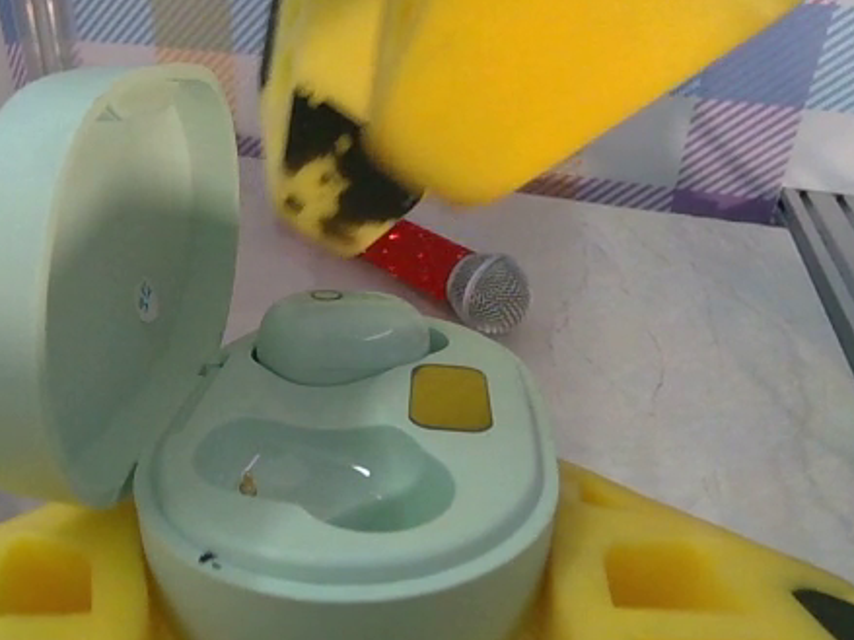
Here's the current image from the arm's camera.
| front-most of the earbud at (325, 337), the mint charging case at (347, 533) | mint charging case |
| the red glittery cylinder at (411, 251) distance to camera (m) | 0.521 |
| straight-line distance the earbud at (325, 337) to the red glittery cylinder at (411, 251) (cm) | 43.6 |
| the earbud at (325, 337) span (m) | 0.021 |
